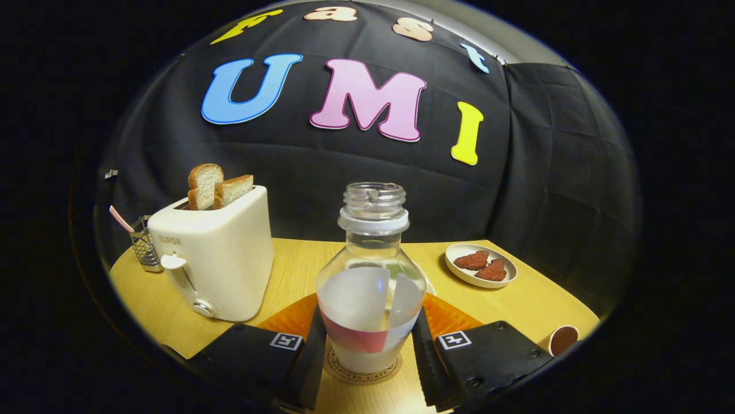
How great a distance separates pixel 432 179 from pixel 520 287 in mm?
505

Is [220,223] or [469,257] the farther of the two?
[469,257]

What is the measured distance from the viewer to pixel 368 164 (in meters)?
0.545

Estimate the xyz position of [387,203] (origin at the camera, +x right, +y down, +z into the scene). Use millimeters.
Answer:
(7, -6, 83)

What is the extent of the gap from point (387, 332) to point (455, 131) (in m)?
0.777

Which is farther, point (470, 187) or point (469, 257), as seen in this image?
point (470, 187)

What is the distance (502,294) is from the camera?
304mm

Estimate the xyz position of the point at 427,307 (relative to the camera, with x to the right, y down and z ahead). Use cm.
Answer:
(3.7, 7.0, 10.7)

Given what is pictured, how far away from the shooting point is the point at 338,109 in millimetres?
455

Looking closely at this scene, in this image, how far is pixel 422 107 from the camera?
545 millimetres

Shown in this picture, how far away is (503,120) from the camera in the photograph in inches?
28.67

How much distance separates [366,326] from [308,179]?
48.6 centimetres

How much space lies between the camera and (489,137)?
0.713 m

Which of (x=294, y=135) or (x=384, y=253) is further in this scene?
(x=294, y=135)

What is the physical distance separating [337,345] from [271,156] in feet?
1.667

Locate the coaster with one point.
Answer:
(364, 379)

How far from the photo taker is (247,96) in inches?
13.33

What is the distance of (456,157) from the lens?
66.6 centimetres
